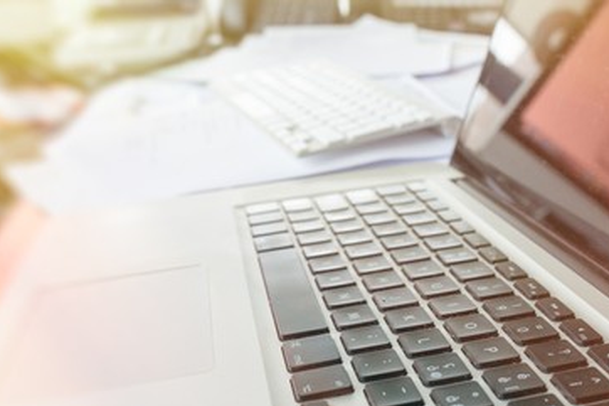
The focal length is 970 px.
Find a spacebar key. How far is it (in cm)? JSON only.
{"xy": [291, 295], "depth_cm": 49.6}
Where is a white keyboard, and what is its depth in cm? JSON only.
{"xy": [325, 106], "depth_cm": 80.1}
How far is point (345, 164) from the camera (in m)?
0.70
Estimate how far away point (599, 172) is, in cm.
50.9
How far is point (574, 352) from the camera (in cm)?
42.3
